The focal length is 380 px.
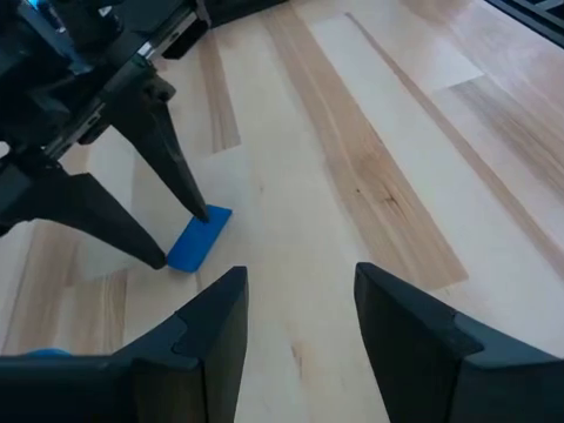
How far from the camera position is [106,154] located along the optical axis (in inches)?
12.46

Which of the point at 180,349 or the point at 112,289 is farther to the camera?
the point at 112,289

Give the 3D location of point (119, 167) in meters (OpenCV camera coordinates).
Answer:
(-0.131, -0.035, 0.300)

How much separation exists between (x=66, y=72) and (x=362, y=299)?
0.554 feet

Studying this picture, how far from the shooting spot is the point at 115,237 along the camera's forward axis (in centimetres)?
19.7

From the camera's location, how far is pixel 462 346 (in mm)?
62

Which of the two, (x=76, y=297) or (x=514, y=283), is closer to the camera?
(x=514, y=283)

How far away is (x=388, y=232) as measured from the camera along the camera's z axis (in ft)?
0.675

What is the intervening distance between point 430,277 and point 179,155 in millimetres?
143

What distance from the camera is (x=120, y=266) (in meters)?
0.234

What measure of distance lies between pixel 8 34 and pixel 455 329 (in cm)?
17.4

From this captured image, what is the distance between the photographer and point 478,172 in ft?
0.712

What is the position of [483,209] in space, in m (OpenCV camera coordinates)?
(0.104, -0.001, 0.201)

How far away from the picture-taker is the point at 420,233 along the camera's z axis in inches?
7.91

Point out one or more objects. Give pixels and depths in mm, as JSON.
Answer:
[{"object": "small blue eraser", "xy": [200, 239], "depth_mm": 230}, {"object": "wooden table", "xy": [380, 176], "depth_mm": 232}]

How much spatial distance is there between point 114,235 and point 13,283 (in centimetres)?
11.1

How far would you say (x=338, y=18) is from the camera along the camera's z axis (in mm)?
370

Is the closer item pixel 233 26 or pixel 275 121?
pixel 275 121
